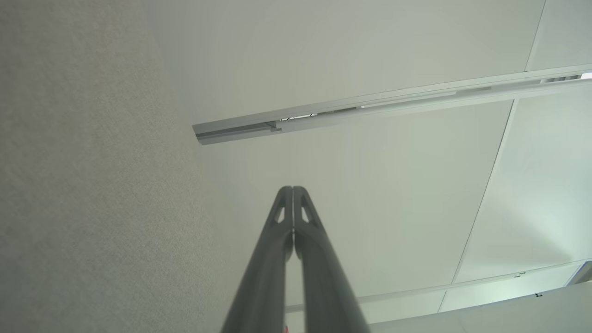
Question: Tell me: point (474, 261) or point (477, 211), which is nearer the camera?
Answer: Point (477, 211) is closer to the camera.

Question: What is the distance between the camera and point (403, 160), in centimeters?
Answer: Maybe 78.8 cm.

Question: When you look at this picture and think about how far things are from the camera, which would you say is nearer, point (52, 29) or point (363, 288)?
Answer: Point (52, 29), by the look of it.

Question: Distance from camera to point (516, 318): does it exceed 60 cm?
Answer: Yes

